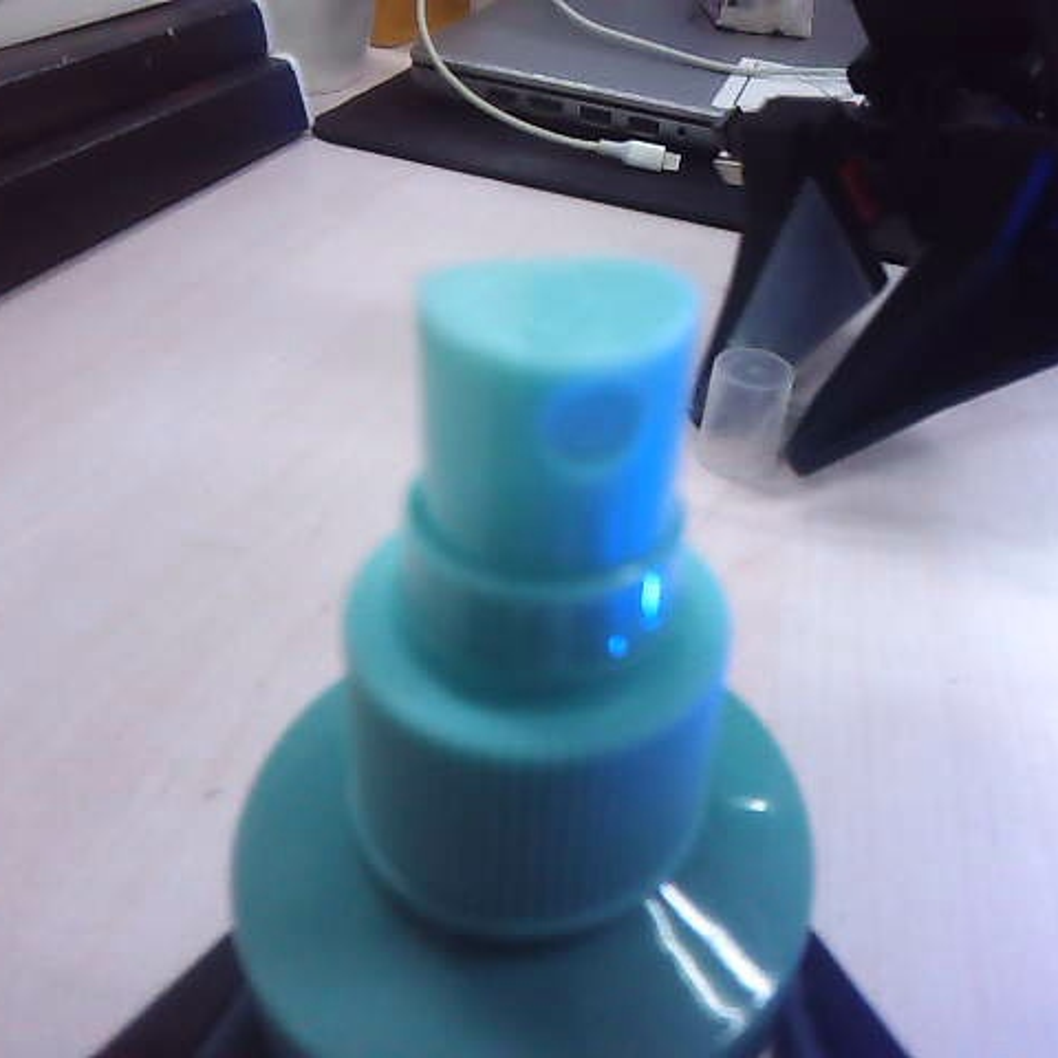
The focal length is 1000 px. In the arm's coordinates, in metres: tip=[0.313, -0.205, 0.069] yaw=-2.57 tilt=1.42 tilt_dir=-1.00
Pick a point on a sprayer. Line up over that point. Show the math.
Sprayer: pixel (525, 882)
Spot straight below the gripper: (524, 932)
Offset right in the picture ≈ 0.001 m
Offset up in the picture ≈ -0.013 m, ignoring height (the point only appears above the landing spot because of the viewpoint)
Picture right, in the arm's axes = (cos(yaw), sin(yaw)) = (cos(-2.57), sin(-2.57)) = (-0.841, -0.541)
Picture up, in the arm's axes = (-sin(yaw), cos(yaw)) = (0.541, -0.841)
Move = offset right × picture right + offset up × picture up = 0.001 × (-0.841, -0.541) + (-0.013) × (0.541, -0.841) = (-0.008, 0.010) m
New position = tip + move = (0.313, -0.205) + (-0.008, 0.010) = (0.305, -0.195) m
Distance to move = √((-0.008)² + 0.010²) = 0.013 m
Lined up to begin with (within 0.02 m)? 0.013 < 0.02, so yes
